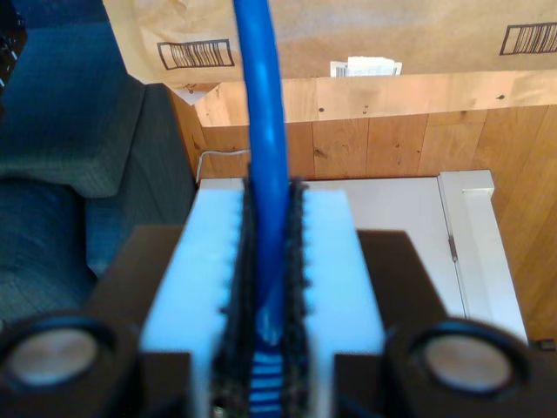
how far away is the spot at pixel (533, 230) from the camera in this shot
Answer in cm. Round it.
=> Close to 234 centimeters.
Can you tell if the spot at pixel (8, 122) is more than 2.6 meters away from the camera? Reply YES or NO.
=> NO.
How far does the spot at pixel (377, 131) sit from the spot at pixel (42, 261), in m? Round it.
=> Approximately 1.26 meters.
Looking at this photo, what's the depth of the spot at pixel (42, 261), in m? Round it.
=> That's 1.05 meters.
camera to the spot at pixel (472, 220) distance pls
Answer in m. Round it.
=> 2.00 meters from the camera.
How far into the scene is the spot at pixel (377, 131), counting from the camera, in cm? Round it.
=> The spot at pixel (377, 131) sits about 194 centimeters away.
